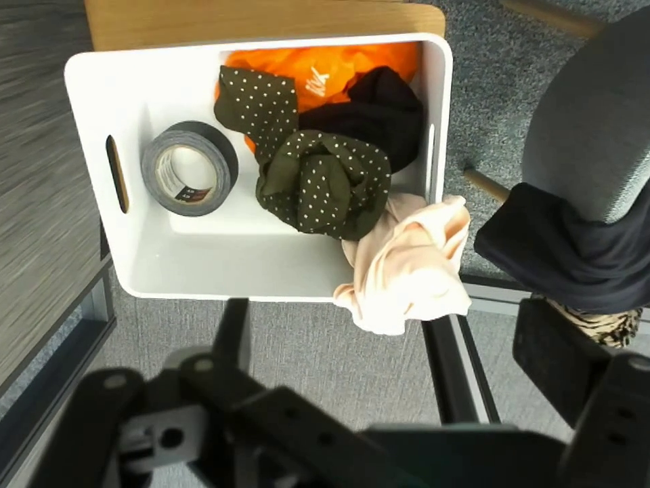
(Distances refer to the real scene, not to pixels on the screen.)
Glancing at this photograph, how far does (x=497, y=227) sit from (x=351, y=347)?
1.041 meters

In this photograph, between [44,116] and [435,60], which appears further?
[44,116]

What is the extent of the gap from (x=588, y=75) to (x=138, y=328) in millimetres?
1474

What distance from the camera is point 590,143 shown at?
2.031ft

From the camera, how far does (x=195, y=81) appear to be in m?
0.620

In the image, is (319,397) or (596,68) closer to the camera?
(596,68)

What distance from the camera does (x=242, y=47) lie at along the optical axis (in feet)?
1.528

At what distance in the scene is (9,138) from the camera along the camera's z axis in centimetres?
76.8

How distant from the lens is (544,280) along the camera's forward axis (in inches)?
23.74

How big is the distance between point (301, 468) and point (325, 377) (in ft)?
5.629

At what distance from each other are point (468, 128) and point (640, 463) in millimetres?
1294

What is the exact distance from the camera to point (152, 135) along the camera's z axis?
65.6 cm

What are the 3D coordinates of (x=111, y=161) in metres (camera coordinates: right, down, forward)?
(-0.259, -0.100, 0.588)

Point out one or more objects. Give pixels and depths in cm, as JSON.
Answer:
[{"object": "white basket", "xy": [235, 267], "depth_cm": 64.1}, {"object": "dark speckled cloth", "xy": [323, 184], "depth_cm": 57.1}, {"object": "black cloth", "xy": [390, 119], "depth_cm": 56.1}]

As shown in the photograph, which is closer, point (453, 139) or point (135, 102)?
point (135, 102)

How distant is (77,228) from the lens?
1.078 metres

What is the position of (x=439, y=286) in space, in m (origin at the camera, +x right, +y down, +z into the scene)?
(0.114, 0.043, 0.509)

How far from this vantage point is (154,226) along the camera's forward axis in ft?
2.210
